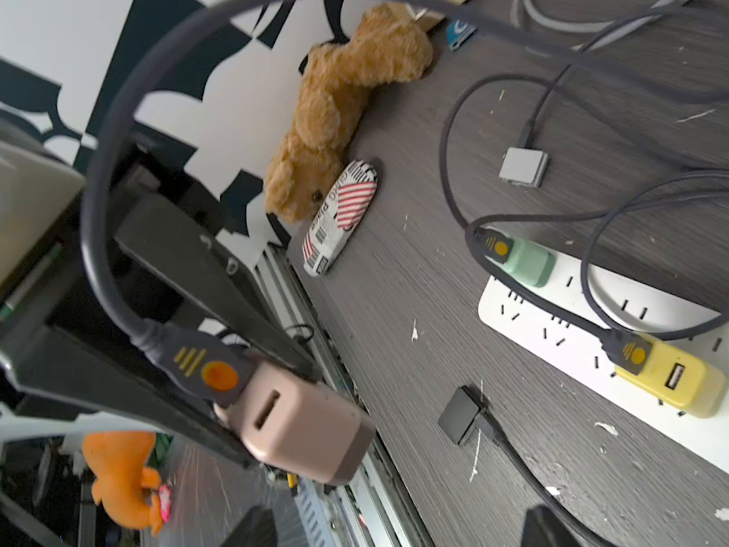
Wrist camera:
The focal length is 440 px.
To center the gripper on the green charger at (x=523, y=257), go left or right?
right
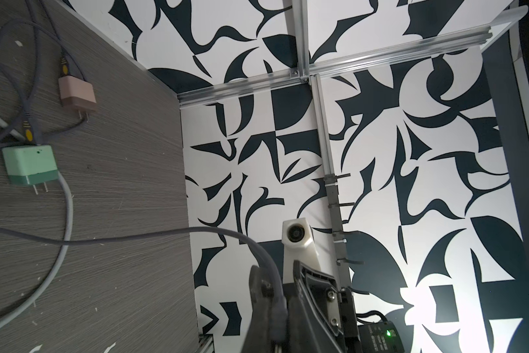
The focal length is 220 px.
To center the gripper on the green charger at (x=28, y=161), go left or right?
left
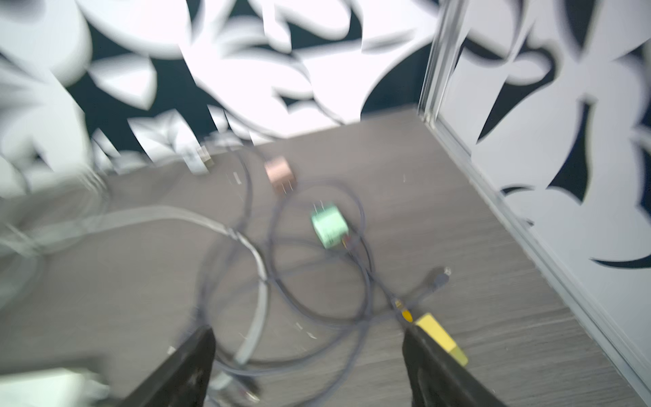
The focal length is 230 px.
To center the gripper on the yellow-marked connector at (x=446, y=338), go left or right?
right
